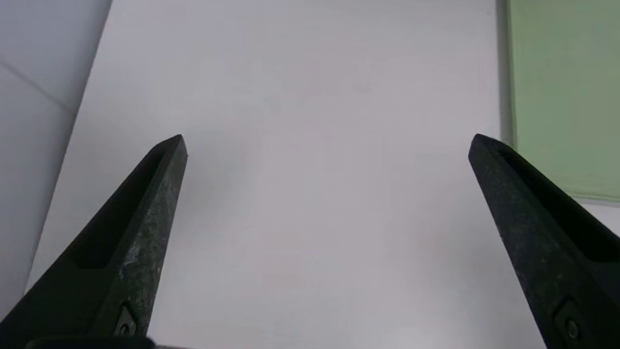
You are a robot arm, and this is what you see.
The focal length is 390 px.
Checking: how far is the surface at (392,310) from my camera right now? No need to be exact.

34 centimetres.

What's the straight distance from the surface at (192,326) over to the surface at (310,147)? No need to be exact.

19 centimetres.

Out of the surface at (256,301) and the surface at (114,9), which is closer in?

The surface at (256,301).

